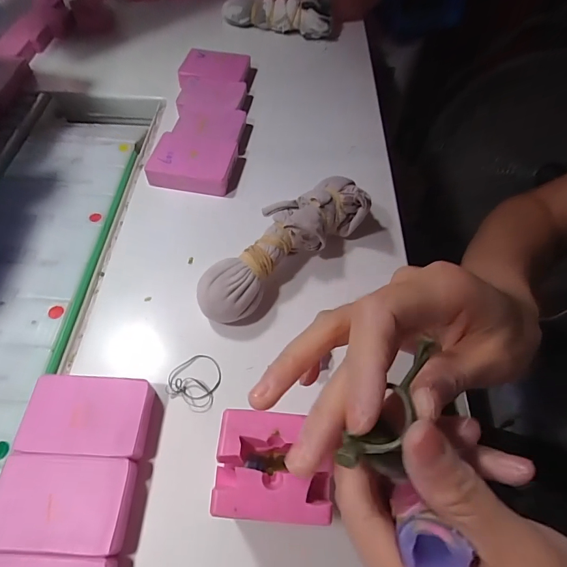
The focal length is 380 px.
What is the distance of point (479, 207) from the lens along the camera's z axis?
88.9 centimetres

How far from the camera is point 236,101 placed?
41.2 centimetres

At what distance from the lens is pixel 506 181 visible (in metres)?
0.85

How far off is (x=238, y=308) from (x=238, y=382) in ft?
0.17

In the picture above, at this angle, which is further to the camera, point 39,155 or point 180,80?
point 180,80

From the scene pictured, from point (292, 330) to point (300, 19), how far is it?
1.375 ft

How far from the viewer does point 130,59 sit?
479mm

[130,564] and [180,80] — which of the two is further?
[180,80]

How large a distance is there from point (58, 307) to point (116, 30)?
1.483ft

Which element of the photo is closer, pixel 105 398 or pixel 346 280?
pixel 105 398

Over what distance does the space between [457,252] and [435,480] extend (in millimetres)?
896

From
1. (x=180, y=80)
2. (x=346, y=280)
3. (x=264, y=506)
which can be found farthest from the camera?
(x=180, y=80)

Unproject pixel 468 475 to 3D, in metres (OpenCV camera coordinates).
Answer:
(0.059, 0.062, 0.124)

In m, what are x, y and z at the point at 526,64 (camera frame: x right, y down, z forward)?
(0.456, -0.412, 0.728)

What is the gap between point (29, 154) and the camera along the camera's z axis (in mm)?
363

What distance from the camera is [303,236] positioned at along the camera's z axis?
290 mm

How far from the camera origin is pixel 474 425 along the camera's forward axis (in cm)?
14.4

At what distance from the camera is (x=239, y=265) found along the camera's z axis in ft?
0.90

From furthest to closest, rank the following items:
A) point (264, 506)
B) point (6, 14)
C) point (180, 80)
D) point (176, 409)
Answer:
point (180, 80) → point (6, 14) → point (176, 409) → point (264, 506)

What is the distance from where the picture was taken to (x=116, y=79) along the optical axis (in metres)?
0.45

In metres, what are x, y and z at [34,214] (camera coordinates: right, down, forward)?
(-0.223, -0.062, 0.325)

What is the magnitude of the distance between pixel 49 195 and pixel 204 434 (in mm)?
263

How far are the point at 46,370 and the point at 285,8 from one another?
0.50 meters
